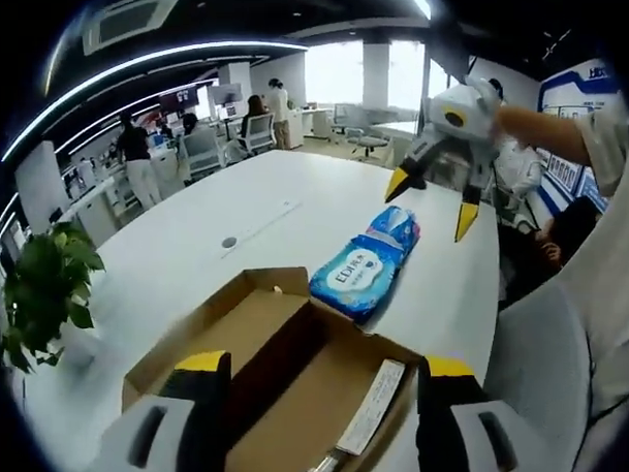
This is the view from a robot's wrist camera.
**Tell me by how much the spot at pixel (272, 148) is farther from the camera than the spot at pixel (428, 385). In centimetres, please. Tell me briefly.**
Just about 309.0 centimetres.

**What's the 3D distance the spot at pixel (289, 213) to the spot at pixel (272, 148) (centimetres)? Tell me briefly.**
About 293.5 centimetres, straight-line.

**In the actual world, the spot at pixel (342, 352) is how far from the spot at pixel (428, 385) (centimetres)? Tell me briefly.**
Straight line: 23.1 centimetres.

